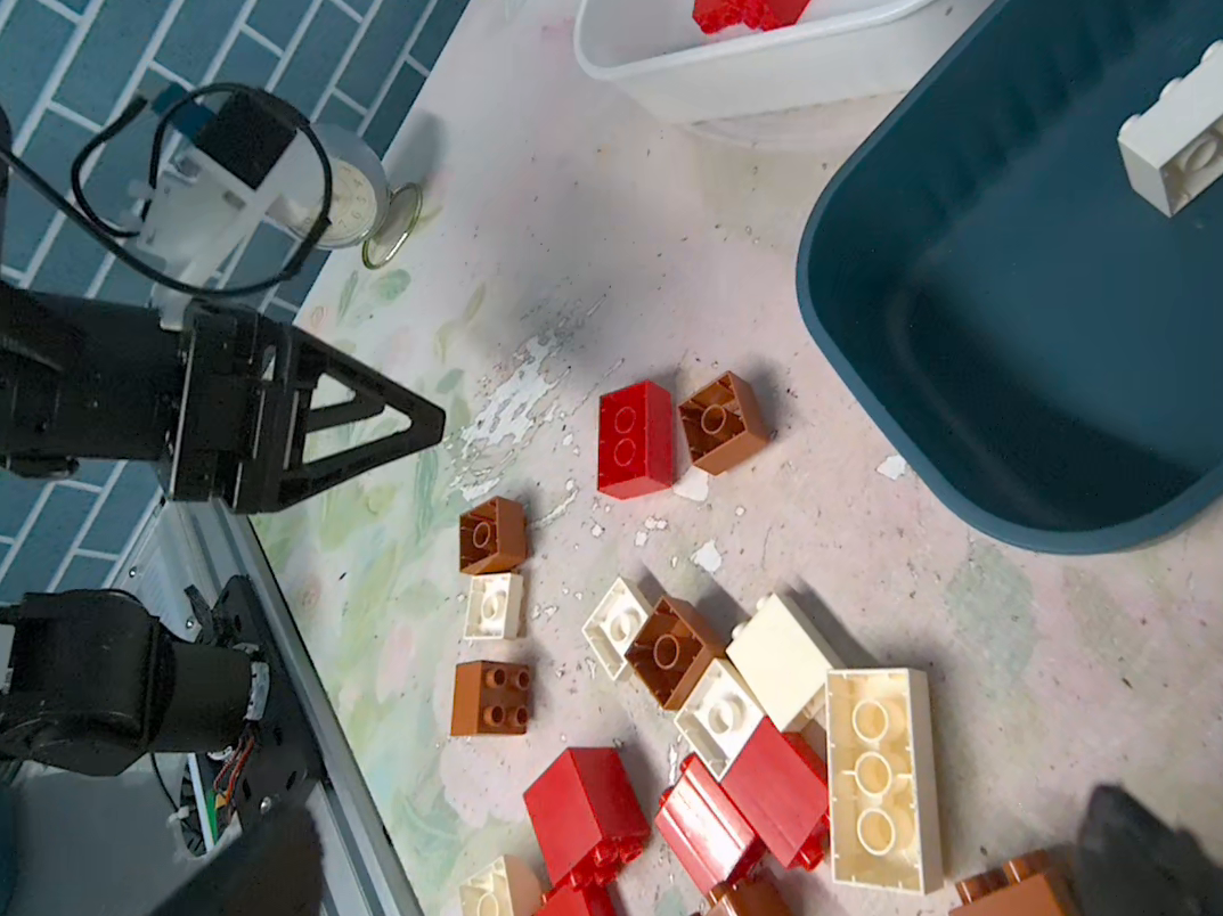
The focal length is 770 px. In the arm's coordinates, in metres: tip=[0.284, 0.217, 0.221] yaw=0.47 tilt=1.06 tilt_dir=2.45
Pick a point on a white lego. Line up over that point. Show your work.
White lego: pixel (1216, 113)
Going straight down, the gripper lands at: (1047, 814)
Gap right in the picture ≈ 0.100 m
Gap up in the picture ≈ 0.189 m
Picture right, in the arm's axes = (cos(yaw), sin(yaw)) = (cos(0.47), sin(0.47)) = (0.892, 0.453)
Picture up, in the arm's axes = (-sin(yaw), cos(yaw)) = (-0.453, 0.892)
Move = gap right · picture right + gap up · picture up = 0.100 · (0.892, 0.453) + 0.189 · (-0.453, 0.892) = (0.004, 0.214) m
Target = tip + move = (0.284, 0.217) + (0.004, 0.214) = (0.288, 0.431) m
Length of the move = √(0.004² + 0.214²) = 0.214 m
Already lined up (within 0.02 m)? 0.214 ≥ 0.02, so no
